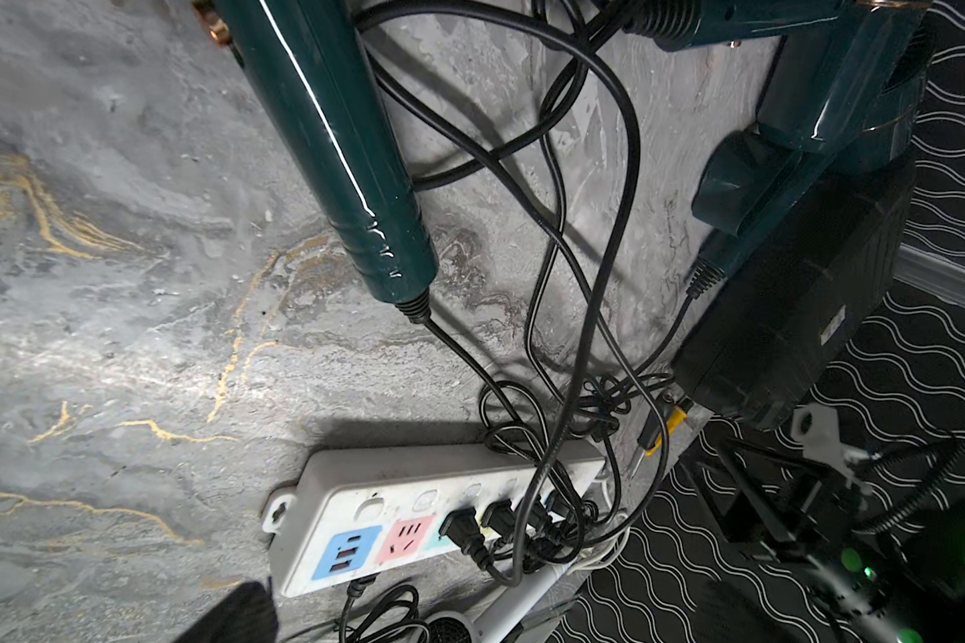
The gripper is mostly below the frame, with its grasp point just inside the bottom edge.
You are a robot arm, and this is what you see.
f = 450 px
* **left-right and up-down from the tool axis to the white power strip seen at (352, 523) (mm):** left by 74 and down by 100
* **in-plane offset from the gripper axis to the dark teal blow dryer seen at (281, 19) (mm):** left by 50 and up by 107
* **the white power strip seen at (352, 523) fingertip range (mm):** 172
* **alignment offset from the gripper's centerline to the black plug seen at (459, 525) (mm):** left by 19 and down by 148
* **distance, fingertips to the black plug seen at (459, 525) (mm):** 221
